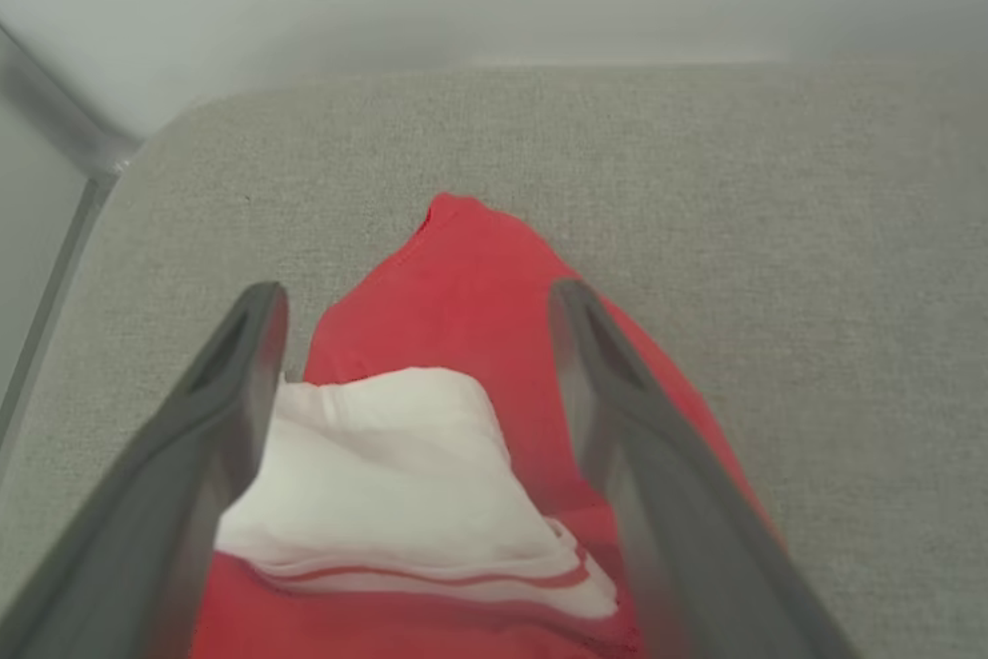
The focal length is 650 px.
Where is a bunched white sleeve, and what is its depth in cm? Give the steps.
Location: (395, 487)
Edges: (414, 593), (437, 366)
Apparent size = sqrt((437 - 414)**2 + (593 - 366)**2) = 228 px
Real size ~ 6.2 cm
Distance = focal length * real size / apparent size = 650 * 6.2 / 228 = 17.7 cm
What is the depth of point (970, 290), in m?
0.26
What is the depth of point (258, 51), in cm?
56.9
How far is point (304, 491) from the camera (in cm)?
18.0
